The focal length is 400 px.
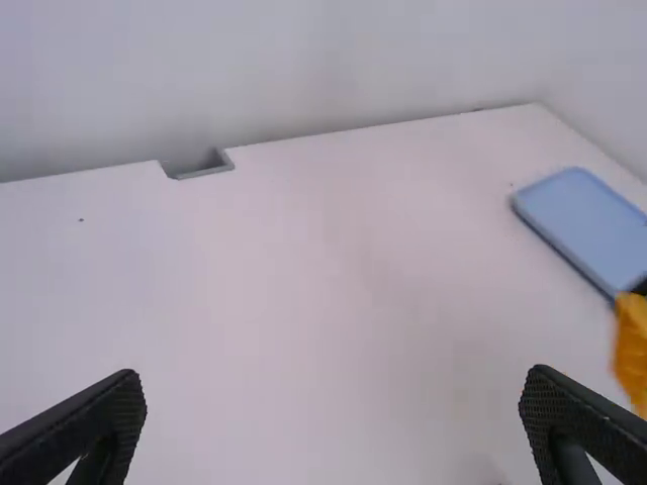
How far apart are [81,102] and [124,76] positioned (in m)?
0.039

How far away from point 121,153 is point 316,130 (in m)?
0.233

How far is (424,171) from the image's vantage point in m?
0.511

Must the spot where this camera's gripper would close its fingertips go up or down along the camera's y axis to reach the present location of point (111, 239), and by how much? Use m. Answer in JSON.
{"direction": "up", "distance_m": 0.039}

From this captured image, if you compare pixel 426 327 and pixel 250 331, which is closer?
pixel 250 331

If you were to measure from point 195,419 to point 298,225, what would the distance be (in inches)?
7.49

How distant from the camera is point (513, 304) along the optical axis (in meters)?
0.403

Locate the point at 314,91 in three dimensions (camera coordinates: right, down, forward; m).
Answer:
(-0.020, -0.177, 0.451)

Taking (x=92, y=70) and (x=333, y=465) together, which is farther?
(x=92, y=70)

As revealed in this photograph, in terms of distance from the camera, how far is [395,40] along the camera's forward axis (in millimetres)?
467

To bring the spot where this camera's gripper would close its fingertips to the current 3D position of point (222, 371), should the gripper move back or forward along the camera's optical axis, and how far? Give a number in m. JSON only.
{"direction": "forward", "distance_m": 0.165}

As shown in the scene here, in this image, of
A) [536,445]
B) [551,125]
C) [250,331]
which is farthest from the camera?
[551,125]

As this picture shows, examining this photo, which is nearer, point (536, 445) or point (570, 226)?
point (536, 445)

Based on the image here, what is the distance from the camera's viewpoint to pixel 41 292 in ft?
0.824

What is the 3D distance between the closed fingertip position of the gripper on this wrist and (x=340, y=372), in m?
0.201

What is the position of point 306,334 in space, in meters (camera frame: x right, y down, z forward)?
(-0.019, 0.067, 0.299)

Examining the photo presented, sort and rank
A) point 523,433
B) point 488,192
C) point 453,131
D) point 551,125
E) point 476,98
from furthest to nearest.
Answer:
point 551,125 → point 476,98 → point 453,131 → point 488,192 → point 523,433

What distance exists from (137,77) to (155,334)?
21.0 centimetres

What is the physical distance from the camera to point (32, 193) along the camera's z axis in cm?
29.6

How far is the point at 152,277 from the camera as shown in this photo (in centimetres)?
28.5

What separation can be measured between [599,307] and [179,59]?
509mm

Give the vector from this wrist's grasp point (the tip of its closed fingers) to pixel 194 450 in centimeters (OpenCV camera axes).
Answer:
(-8.0, 8.3, 13.0)

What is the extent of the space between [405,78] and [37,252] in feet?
1.516

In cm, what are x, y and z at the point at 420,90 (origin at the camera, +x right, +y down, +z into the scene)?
(12.8, -22.8, 57.4)

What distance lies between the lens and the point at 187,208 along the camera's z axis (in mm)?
338

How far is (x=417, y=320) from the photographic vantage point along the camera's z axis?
0.344 meters

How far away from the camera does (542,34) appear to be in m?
0.665
